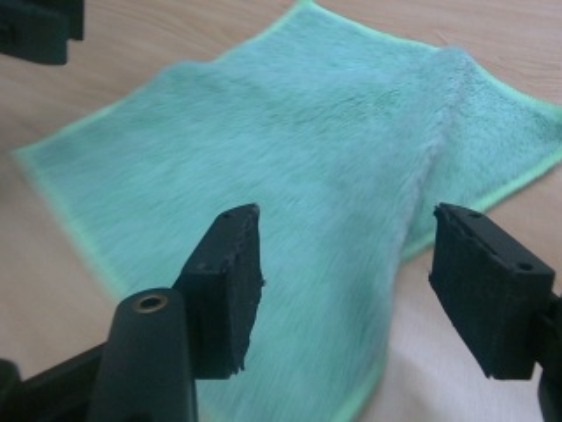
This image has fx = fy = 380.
Question: Estimate depth: the cloth at (295,132). Measure in cm.
Answer: 23.5 cm, roughly.

Question: depth of the surface at (127,187)
Measure in cm.
Answer: It's about 23.3 cm away.

Question: Not the pixel distance, the real one: how far is the cloth at (295,132) from the surface at (127,187) (cm)?
Answer: It comes to 10.5 cm.

Question: Estimate how far from the lens the surface at (90,166) is. Measure in cm.
Answer: I'd say 25.2 cm.

Question: i need the depth for the surface at (72,159)
Measure in cm.
Answer: Maybe 26.0 cm.

Question: is the surface at (439,65) more distant from the lens than the surface at (57,50)
(Y/N)
Answer: Y

